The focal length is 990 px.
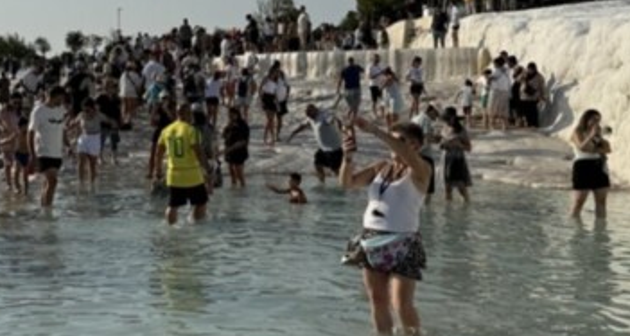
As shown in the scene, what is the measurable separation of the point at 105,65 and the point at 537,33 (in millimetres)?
14044

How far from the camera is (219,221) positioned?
12860 millimetres

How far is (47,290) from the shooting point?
8.51 meters

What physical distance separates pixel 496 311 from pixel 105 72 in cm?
2366

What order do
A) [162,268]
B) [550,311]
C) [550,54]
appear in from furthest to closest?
[550,54] → [162,268] → [550,311]

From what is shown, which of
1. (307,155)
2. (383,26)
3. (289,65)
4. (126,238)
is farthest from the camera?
(383,26)

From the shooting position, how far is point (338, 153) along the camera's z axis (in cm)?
1526

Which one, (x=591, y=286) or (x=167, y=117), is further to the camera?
(x=167, y=117)

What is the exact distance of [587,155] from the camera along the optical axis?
524 inches

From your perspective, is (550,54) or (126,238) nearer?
(126,238)

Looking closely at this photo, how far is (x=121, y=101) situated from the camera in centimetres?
2432

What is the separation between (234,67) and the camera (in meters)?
25.9

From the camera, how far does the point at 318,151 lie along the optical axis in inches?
601

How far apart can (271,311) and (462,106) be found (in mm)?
16234

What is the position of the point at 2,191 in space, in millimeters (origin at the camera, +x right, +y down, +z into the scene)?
(-5112, 389, 15830)

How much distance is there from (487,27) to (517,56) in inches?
94.7

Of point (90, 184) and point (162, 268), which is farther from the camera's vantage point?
point (90, 184)

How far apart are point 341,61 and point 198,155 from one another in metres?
19.4

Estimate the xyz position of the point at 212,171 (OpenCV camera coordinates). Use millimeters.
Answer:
(-1610, 56, 15462)

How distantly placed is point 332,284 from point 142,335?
2377mm

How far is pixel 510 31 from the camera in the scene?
2756cm

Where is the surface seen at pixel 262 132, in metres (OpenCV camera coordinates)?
(-1.29, -0.88, 24.23)

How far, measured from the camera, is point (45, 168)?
13.9 metres
